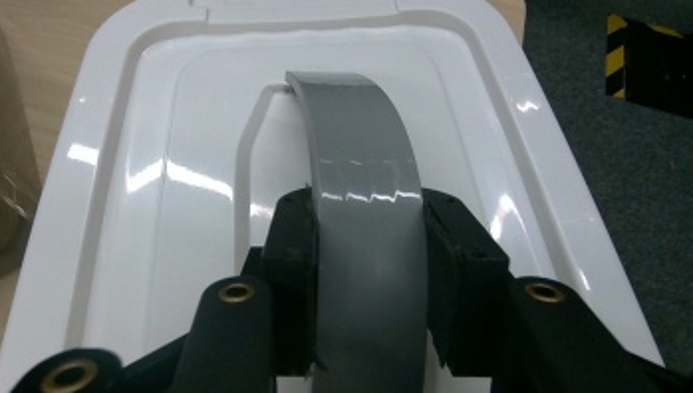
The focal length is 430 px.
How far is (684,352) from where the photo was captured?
34.30 inches

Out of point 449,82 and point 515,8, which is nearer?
point 449,82

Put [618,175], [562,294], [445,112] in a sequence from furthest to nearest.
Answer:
[618,175] > [445,112] > [562,294]

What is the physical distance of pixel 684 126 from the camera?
1.145 meters

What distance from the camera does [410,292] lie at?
9.0 centimetres

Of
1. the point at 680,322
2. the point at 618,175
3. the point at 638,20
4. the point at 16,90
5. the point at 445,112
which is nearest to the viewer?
the point at 445,112

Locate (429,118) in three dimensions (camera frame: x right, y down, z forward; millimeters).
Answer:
(40, -37, 208)

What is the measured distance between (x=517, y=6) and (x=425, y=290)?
320 mm

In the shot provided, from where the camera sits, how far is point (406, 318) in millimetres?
89

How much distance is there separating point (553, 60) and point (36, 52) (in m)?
1.249

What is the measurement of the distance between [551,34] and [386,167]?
4.491 ft

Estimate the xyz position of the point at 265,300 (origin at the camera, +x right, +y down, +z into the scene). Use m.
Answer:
(-0.013, 0.017, 0.069)

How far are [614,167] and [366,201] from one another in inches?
45.72

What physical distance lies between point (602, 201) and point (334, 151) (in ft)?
3.559

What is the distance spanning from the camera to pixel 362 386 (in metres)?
0.087

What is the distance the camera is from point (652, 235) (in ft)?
3.243

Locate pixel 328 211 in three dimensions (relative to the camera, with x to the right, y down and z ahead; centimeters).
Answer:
(-0.4, 0.3, 9.4)

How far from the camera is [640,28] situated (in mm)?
1295

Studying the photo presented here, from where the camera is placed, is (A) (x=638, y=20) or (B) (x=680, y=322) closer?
(B) (x=680, y=322)

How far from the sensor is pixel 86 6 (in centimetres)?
29.3

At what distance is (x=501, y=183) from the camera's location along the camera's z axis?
190 mm

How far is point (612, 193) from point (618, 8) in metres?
0.681

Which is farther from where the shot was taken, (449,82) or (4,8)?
(4,8)
